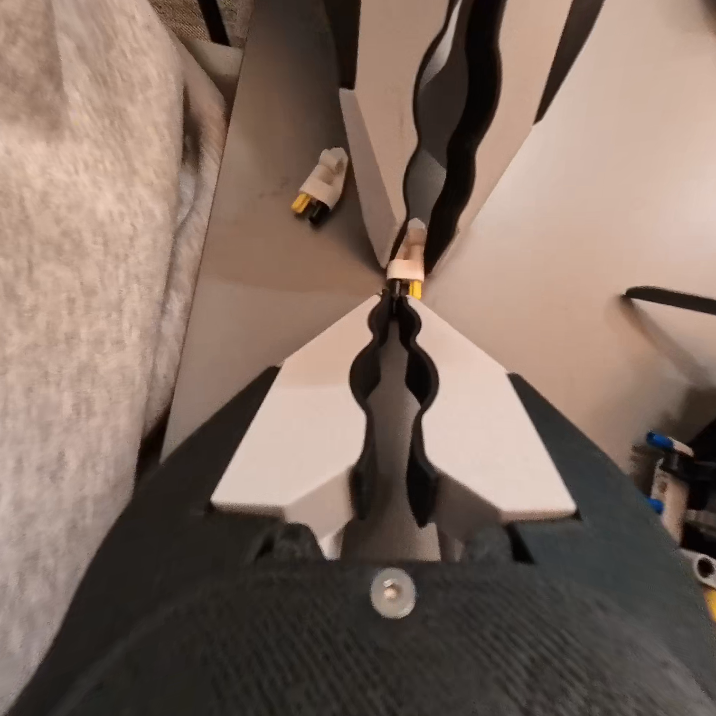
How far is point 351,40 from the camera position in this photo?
0.098 m

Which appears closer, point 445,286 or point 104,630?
point 104,630

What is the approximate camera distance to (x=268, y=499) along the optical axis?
0.069 m

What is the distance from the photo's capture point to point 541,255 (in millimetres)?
161

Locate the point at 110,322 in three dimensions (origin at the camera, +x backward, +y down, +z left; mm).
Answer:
(-125, -12, 74)

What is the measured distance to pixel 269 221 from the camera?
15.8cm

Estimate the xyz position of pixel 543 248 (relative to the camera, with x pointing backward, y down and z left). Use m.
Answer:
(-0.162, -0.050, -0.085)

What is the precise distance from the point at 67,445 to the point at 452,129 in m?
0.166

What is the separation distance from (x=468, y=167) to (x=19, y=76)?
0.137m

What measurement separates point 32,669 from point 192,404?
0.075 metres

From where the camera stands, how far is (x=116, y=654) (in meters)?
0.051

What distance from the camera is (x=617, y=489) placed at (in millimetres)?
65

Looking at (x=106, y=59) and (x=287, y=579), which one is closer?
(x=287, y=579)

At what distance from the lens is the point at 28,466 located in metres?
0.114

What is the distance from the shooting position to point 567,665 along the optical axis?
4.5cm

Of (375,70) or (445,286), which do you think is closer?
(375,70)

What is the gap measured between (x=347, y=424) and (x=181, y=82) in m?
0.157

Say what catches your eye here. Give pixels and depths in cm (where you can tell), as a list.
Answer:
- small black pin (398,288)
- connector (408,260): 15.1 cm
